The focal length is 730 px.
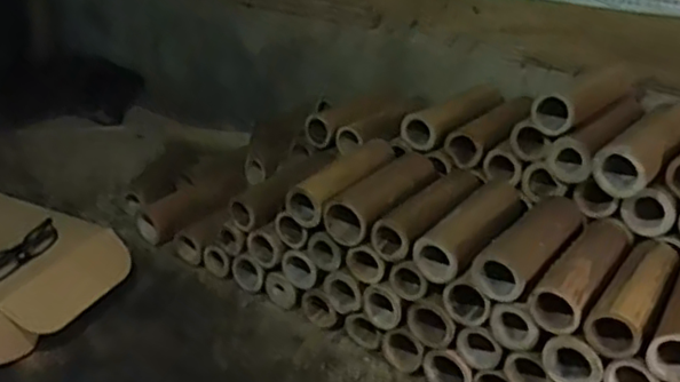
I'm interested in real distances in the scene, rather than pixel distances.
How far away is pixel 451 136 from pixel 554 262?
24.2 cm

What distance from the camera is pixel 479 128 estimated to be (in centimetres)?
97.2

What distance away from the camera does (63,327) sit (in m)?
0.87

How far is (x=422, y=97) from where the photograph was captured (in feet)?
3.73

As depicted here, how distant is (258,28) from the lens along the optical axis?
130.8cm

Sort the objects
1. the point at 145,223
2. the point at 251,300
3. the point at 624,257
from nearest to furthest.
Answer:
the point at 624,257, the point at 251,300, the point at 145,223

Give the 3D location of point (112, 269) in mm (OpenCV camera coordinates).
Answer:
(-291, 101, 925)

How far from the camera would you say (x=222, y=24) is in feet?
4.46

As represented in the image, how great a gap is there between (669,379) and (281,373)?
15.94 inches

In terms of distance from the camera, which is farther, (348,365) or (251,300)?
(251,300)

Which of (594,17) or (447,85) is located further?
(447,85)

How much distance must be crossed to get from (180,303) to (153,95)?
646 mm

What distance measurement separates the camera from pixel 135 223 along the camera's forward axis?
1125mm

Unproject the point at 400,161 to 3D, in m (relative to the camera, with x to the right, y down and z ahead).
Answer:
(0.078, -0.038, 0.961)

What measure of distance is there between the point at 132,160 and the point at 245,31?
31.4 cm

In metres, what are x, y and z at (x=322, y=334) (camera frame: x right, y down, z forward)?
(-0.023, 0.183, 0.937)

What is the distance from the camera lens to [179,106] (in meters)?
1.50

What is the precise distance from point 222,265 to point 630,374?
0.54m

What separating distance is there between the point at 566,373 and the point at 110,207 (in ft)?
2.57

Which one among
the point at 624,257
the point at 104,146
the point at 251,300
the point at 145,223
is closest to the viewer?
the point at 624,257

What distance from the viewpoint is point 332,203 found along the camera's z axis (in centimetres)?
86.9

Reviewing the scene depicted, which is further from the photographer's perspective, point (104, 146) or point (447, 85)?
point (104, 146)

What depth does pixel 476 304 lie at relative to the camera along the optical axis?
0.80m
